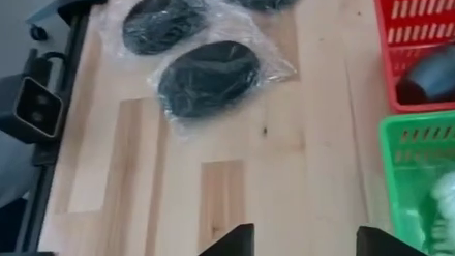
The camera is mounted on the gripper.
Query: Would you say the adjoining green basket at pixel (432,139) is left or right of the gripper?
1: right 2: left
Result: 1: right
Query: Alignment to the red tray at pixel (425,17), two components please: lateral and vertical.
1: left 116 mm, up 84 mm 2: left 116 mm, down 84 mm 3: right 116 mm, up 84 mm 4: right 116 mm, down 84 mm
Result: 3: right 116 mm, up 84 mm
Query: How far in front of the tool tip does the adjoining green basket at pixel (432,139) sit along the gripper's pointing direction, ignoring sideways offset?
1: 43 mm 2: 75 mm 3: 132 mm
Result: 3: 132 mm
